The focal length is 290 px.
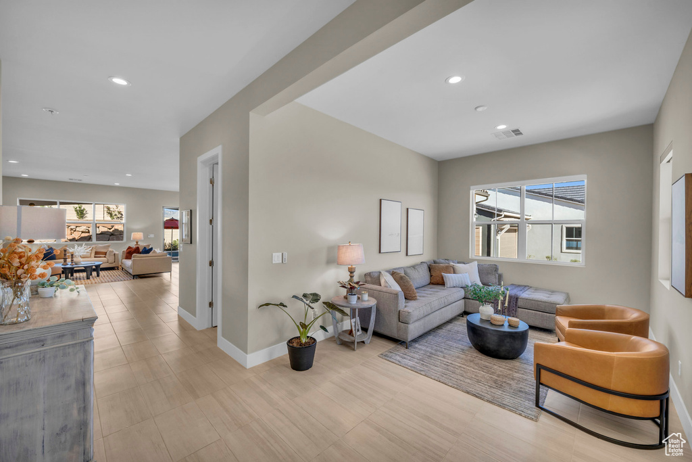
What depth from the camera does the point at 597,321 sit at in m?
2.76

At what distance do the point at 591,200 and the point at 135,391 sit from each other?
609cm

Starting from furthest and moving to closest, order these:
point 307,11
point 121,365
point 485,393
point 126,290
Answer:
point 126,290, point 121,365, point 485,393, point 307,11

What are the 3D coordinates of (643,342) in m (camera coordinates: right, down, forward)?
(2.19, 0.82, 2.12)

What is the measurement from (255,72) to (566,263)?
16.8 ft

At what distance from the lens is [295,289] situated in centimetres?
333

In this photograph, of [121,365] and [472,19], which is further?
[121,365]

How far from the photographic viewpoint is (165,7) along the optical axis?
5.98ft

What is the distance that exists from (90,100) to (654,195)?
685 centimetres

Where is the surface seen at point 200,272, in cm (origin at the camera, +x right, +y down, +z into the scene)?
(-199, 57, 392)

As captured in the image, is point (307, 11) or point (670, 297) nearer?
point (307, 11)

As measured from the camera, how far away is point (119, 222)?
32.1ft

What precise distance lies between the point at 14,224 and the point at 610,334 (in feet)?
14.3

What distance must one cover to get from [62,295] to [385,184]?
394cm

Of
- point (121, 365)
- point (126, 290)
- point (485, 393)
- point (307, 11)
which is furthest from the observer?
point (126, 290)

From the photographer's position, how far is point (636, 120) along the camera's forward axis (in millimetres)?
3715

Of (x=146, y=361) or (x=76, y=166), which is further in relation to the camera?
(x=76, y=166)

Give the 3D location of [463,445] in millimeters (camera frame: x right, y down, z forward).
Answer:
(777, 1420, 1904)

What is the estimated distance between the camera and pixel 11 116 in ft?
11.6

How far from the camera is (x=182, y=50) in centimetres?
227

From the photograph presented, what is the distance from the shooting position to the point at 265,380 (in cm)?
268

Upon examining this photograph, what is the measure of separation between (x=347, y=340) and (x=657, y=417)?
254cm

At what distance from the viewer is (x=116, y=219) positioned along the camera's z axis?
9.76 meters
